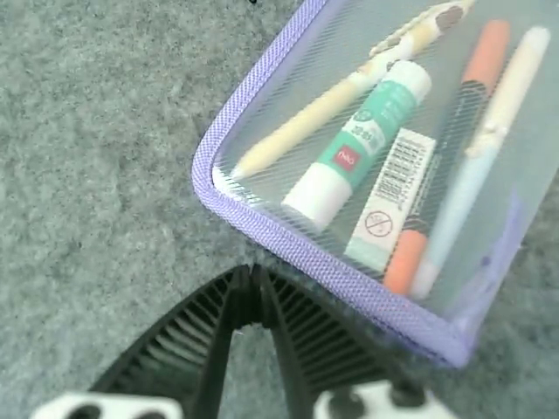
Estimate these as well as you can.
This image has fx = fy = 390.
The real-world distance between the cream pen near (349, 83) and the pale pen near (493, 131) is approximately 6.1cm.
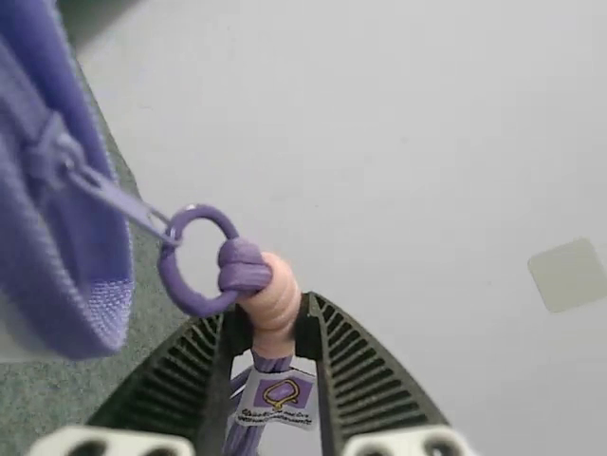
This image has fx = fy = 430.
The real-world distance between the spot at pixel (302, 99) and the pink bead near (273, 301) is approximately 38.4cm.
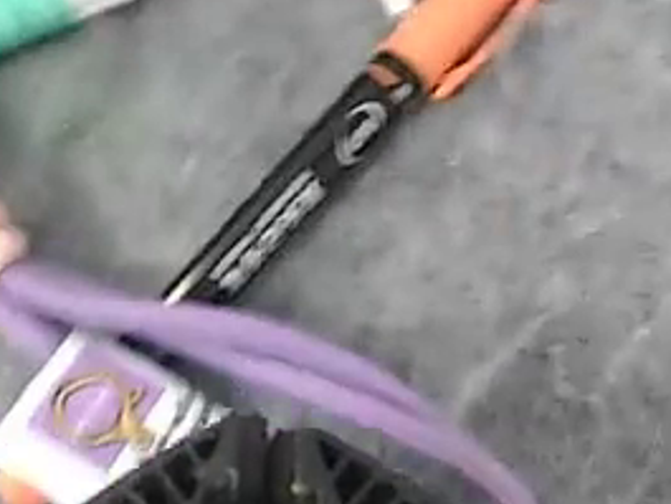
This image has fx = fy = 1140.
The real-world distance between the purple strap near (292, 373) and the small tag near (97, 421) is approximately 3.2cm.
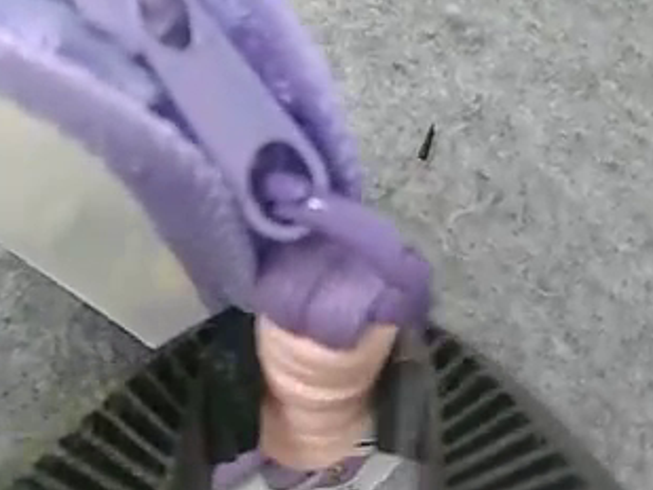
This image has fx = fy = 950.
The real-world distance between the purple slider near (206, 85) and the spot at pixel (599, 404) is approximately 20.4cm.
